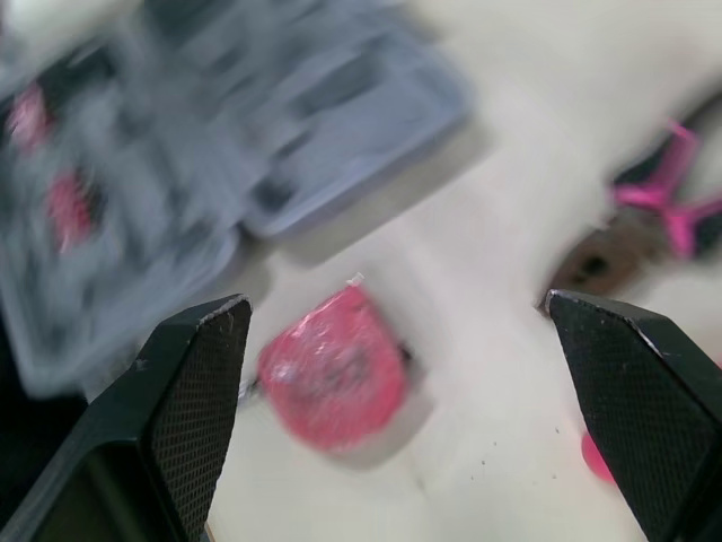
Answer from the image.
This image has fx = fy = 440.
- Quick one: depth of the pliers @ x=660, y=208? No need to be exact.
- About 7 in.
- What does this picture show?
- A gripper's two dark jaws are over a pale surface with a rounded pinkish-red object between them, an open grey moulded case at upper left and a pliers-like tool at right.
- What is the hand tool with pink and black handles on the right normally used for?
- Gripping or cutting things
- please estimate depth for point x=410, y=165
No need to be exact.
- About 9 in.
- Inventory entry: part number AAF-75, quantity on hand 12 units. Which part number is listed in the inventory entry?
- AAF-75
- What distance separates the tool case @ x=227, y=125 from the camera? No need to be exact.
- About 9 in.
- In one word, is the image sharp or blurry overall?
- Blurry
